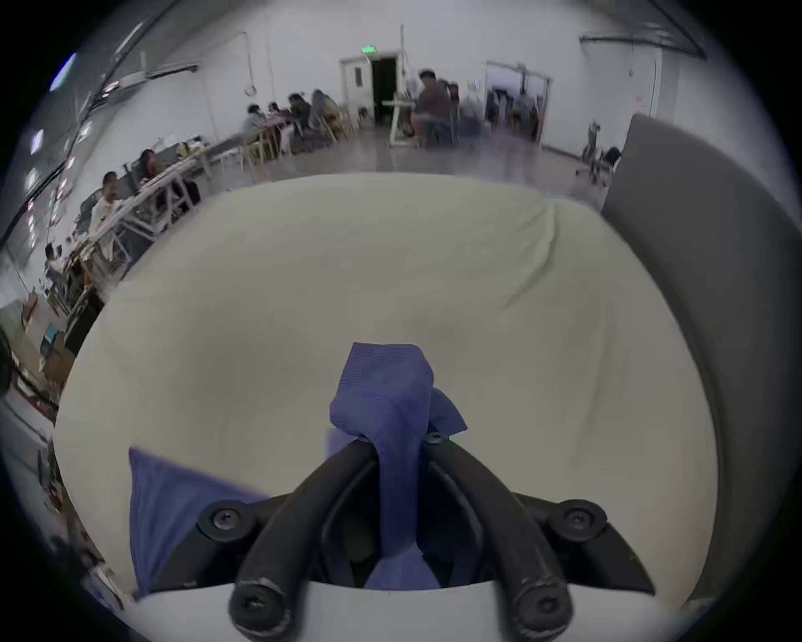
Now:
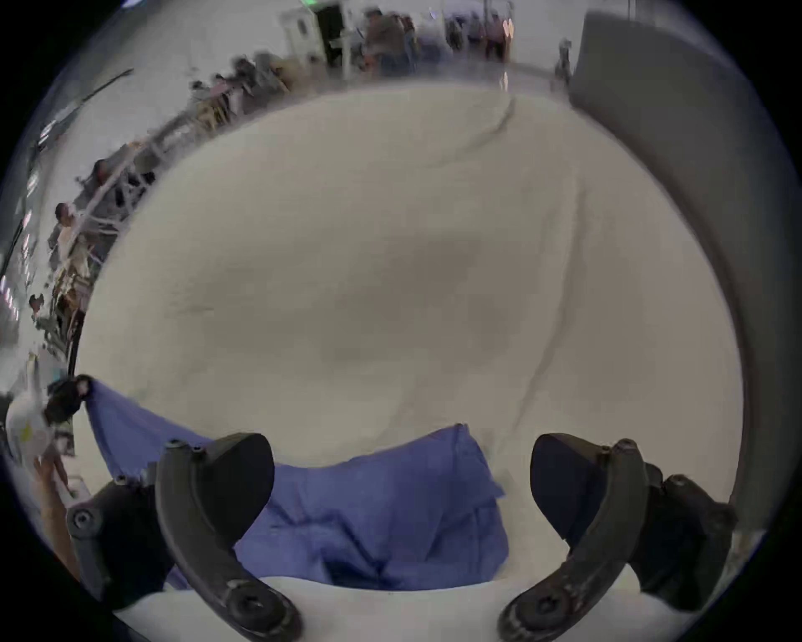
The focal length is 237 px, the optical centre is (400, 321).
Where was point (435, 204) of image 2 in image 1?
[491, 367]
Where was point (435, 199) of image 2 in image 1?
[491, 362]
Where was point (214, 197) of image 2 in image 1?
[275, 280]
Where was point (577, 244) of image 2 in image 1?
[590, 407]
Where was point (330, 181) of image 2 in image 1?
[400, 317]
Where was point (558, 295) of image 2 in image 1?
[569, 453]
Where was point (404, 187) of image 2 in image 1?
[466, 344]
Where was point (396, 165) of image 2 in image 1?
[460, 315]
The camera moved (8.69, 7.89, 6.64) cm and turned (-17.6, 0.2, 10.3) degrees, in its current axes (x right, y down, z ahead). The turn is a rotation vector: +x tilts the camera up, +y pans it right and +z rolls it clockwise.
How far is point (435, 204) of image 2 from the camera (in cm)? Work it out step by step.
In image 1: (491, 367)
Lens distortion: too large to triangulate
Depth ≈ 24.9 cm
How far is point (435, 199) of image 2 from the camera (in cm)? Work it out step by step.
In image 1: (491, 362)
Lens distortion: too large to triangulate
Depth ≈ 25.2 cm
